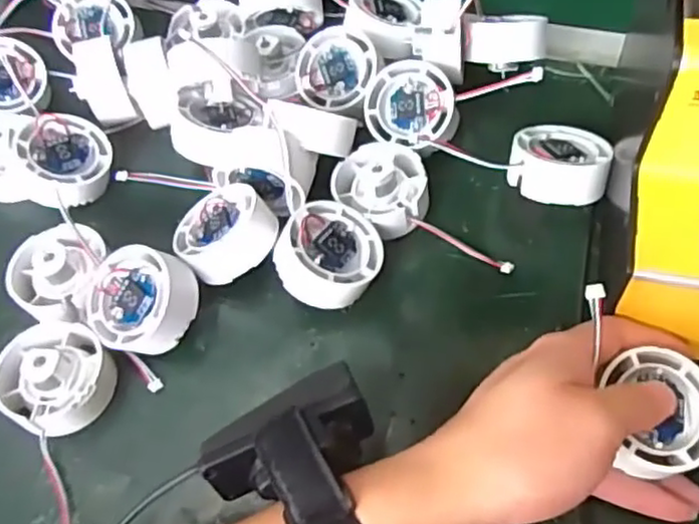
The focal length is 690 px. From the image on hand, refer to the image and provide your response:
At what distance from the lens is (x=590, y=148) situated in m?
0.380

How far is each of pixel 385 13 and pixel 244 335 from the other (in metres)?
0.234

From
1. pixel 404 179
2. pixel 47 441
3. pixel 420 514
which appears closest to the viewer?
pixel 420 514

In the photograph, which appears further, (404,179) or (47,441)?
(404,179)

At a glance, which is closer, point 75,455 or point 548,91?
point 75,455

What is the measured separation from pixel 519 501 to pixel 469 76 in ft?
0.968

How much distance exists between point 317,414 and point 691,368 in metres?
0.168

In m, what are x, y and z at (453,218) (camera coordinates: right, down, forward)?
(0.060, -0.025, 0.398)

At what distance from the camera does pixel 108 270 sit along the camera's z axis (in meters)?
0.375

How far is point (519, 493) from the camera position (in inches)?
9.64

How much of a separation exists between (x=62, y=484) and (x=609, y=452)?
0.259m

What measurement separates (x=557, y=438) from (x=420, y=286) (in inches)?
5.72

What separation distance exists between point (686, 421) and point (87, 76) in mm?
389

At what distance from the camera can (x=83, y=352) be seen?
367 mm

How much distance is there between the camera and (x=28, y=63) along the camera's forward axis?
18.60 inches

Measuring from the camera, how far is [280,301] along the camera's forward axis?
15.39 inches

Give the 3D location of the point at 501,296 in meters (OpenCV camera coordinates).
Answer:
(0.082, 0.019, 0.368)

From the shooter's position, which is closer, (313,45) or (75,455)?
(75,455)

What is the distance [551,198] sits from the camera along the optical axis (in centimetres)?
37.2

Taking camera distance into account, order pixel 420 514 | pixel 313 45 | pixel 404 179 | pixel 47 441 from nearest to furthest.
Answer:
pixel 420 514 → pixel 47 441 → pixel 404 179 → pixel 313 45

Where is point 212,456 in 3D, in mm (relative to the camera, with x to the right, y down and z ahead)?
(-54, 77, 276)

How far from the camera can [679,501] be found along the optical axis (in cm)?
29.7

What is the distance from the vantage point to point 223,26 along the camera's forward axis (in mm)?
481
